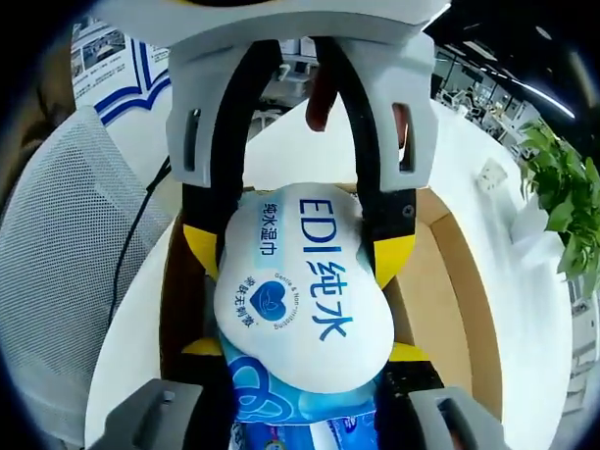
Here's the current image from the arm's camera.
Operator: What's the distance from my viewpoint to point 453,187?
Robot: approx. 353 millimeters
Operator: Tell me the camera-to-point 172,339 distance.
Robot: approx. 100 millimeters
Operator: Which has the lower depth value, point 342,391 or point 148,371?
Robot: point 342,391
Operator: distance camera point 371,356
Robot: approx. 63 millimeters
